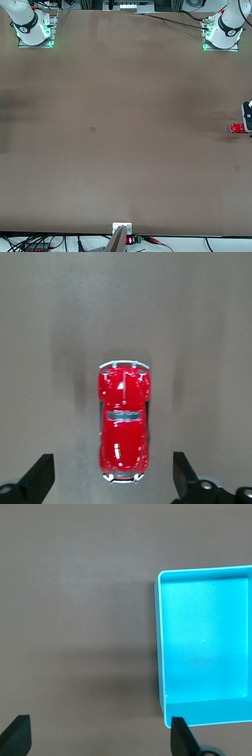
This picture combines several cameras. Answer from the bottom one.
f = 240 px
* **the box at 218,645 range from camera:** 58 centimeters
